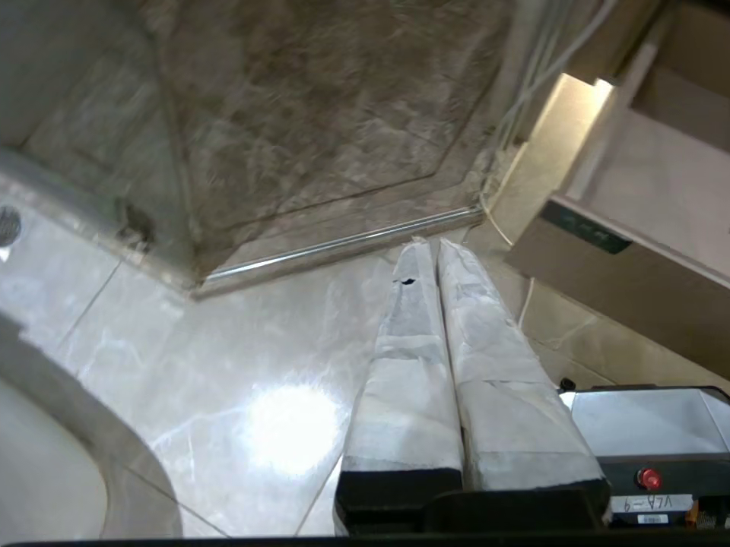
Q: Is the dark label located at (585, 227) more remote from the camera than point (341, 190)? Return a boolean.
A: false
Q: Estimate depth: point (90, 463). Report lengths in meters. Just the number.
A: 0.828
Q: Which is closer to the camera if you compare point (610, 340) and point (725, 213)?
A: point (725, 213)
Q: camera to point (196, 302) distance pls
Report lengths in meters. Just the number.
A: 0.923
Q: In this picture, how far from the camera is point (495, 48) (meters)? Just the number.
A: 1.029
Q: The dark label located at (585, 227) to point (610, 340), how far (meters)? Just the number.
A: 0.477
